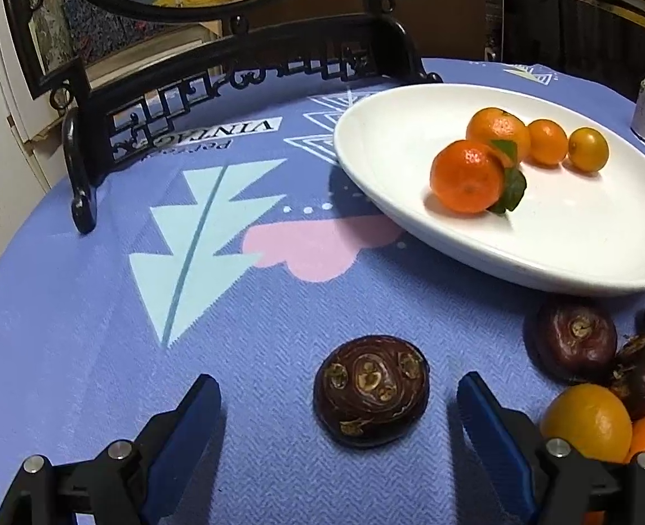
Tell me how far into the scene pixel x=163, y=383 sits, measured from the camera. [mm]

137 millimeters

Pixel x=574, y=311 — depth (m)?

0.115 meters

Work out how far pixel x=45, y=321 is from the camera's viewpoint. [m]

0.172 meters

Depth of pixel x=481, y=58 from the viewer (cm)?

88.1 centimeters

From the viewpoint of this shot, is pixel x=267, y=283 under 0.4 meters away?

yes

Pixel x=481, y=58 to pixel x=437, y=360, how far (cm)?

111.6 centimeters

